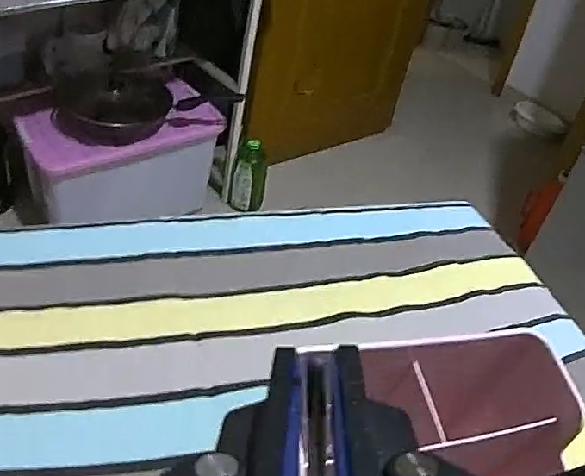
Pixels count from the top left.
(1) Between the surface at x=519, y=72 and the surface at x=340, y=161, what's closest to the camera? Use a full sentence.
Solution: From the camera's viewpoint, the closer of the surface at x=519, y=72 and the surface at x=340, y=161 is the surface at x=340, y=161.
(2) Between the surface at x=454, y=68 and the surface at x=310, y=196, what's closest to the camera? Use a full sentence.
Solution: From the camera's viewpoint, the closer of the surface at x=454, y=68 and the surface at x=310, y=196 is the surface at x=310, y=196.
(3) Between the surface at x=212, y=66 and the surface at x=569, y=65, what's closest to the camera? Use a full sentence.
Solution: From the camera's viewpoint, the closer of the surface at x=212, y=66 and the surface at x=569, y=65 is the surface at x=212, y=66.
(4) Could you estimate how far the surface at x=52, y=184 is from the camera, in metres? Use a full sentence.
Solution: The estimated depth of the surface at x=52, y=184 from the camera is 1.15 m.
